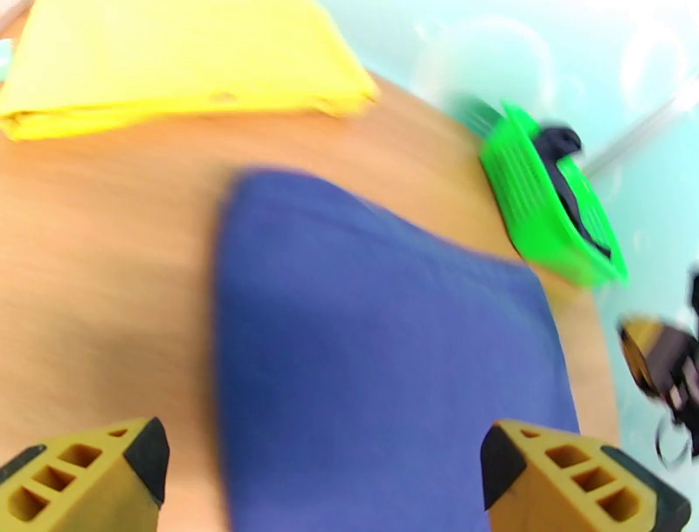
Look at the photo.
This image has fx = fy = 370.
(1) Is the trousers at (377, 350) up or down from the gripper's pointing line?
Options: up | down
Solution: down
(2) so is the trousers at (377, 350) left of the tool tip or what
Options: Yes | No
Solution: No
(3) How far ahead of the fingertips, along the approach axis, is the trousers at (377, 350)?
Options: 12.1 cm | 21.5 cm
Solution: 12.1 cm
